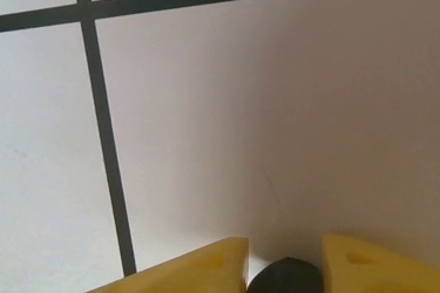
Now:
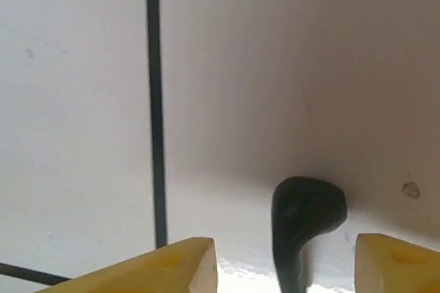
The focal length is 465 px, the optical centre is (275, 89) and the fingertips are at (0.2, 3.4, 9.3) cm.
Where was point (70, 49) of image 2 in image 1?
[23, 148]
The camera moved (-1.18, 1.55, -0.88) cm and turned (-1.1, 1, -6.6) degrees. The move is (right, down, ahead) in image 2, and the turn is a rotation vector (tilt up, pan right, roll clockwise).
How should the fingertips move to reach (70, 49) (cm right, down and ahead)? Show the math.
Match in image 1: (23, 148)
Lens distortion: small
Without the rotation = (23, 148) rotated by (1.1, -1, 6.6) degrees = (8, 109)
Parallax in x = 8 - 70 = -62 px
Pixels from centre = 8 - 275 = -267 px
Depth = (focal length * move right - pixels from centre * move ahead) / parallax = (465 * (-1.18) - (-267) * (-0.88)) / (-62) = (-548.7 - 234.96) / (-62) = -783.66 / (-62) = 12.6 cm
Right of the camera = (x - centre x) * depth / focal length = (70 - 275) * 12.6 / 465 = -5.6 cm
Down from the camera = (y - centre y) * depth / focal length = (49 - 89) * 12.6 / 465 = -1.1 cm
From the fingertips = (right, down, depth) - fingertips = (-5.6, -1.1, 12.6) - (0.2, 3.4, 9.3) = (-5.8, -4.5, 3.3) cm
Would closing now pinch that exact spot? no
